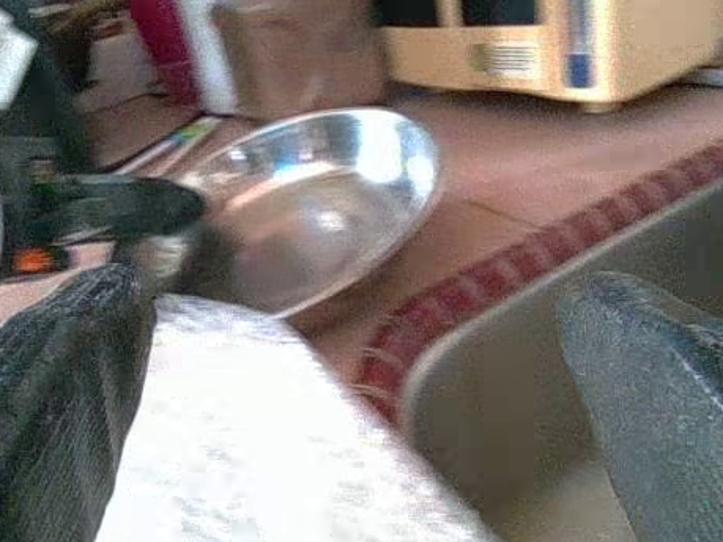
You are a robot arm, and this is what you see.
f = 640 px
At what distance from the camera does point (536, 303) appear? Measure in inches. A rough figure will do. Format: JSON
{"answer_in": 11}
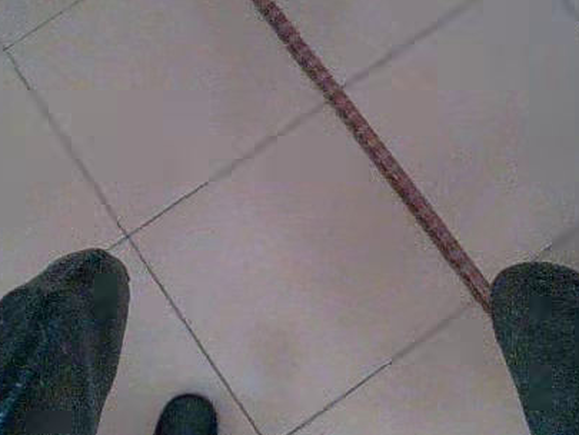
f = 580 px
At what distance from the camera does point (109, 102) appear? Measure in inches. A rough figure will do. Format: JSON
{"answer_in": 27}
